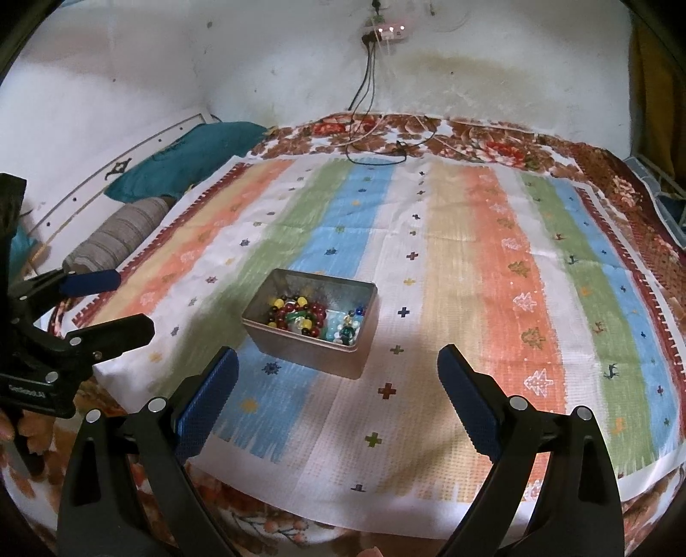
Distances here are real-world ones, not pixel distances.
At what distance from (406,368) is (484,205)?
428mm

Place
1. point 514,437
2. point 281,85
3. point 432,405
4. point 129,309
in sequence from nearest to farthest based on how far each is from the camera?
point 514,437 → point 432,405 → point 129,309 → point 281,85

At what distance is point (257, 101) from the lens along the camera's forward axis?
1008 mm

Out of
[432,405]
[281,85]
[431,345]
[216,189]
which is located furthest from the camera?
[281,85]

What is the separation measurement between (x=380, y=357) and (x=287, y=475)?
17.1 cm

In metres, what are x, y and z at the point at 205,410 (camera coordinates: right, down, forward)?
(-0.048, 0.046, 0.076)

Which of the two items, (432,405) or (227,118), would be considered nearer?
(432,405)

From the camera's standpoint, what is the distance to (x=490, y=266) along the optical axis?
0.38 metres

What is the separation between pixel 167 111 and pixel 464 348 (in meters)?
1.47

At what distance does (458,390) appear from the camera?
89mm

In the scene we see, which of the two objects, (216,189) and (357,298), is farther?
(216,189)

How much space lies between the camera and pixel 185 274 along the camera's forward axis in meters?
0.46

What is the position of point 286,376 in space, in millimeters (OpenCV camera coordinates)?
(-65, 114, 293)

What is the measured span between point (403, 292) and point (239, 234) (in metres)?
0.37

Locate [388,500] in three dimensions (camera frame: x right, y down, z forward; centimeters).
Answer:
(4.1, 19.6, 17.2)

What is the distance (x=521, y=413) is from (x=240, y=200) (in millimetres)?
737

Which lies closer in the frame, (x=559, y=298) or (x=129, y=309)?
(x=559, y=298)

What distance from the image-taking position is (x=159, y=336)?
13.64 inches

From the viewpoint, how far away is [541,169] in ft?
2.04

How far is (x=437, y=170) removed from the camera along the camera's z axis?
2.118 ft

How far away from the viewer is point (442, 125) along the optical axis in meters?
0.80

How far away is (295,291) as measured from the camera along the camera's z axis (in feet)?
1.19

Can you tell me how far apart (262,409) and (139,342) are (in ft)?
0.62
